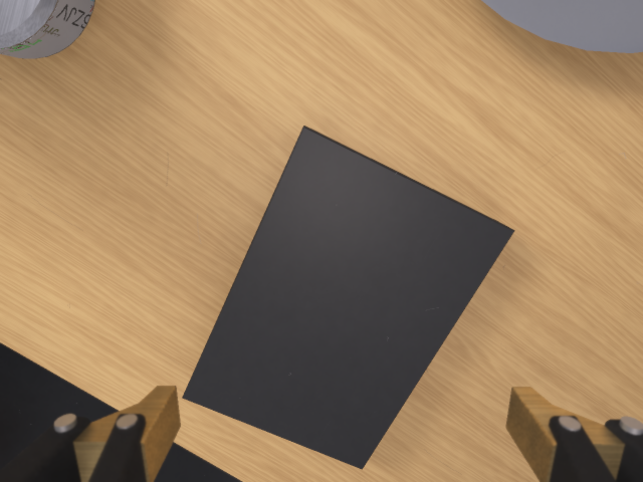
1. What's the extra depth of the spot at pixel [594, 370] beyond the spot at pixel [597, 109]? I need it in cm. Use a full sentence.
The front-to-back separation from the spot at pixel [597, 109] back to the spot at pixel [594, 370] is 4.6 cm.
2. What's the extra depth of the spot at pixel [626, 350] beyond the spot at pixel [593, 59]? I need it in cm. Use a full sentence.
The front-to-back separation from the spot at pixel [593, 59] back to the spot at pixel [626, 350] is 4.9 cm.
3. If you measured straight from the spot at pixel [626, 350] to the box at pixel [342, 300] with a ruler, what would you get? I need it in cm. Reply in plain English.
Straight-line distance, the spot at pixel [626, 350] to the box at pixel [342, 300]: 19.7 cm.
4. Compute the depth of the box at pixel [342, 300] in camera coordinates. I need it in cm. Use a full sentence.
The box at pixel [342, 300] is at a depth of 23.0 cm.
